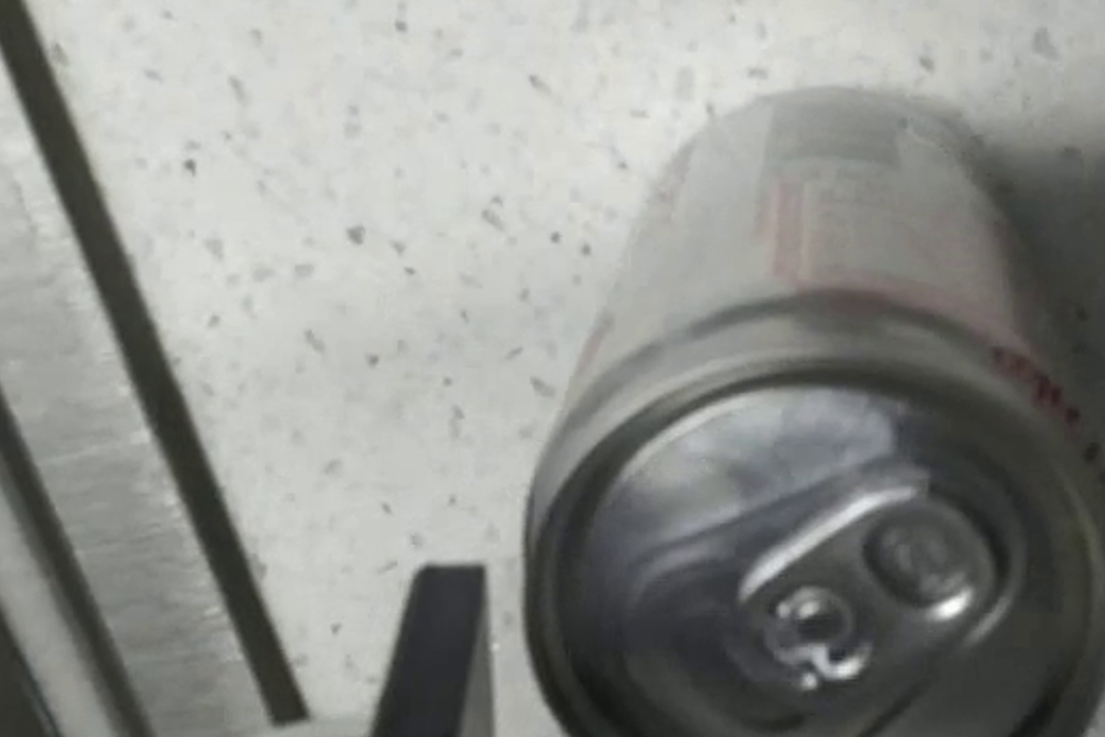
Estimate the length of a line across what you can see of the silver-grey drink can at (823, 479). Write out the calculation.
Physical span ≈ 5.1 cm
Opposite edges: (523, 570), (1074, 404)
Span in pixels = √((1074 - 523)² + (570 - 404)²) = 575 px
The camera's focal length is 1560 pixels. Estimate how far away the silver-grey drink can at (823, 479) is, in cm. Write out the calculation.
Distance from the camera = focal length × physical span / span in pixels = 1560 × 5.1 / 575 = 13.8 cm
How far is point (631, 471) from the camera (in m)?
0.139
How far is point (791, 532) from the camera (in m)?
0.137
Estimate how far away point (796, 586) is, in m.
0.139
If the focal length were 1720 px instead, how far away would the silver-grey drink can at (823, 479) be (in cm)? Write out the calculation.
Distance from the camera = focal length × physical span / span in pixels = 1720 × 5.1 / 575 = 15.3 cm
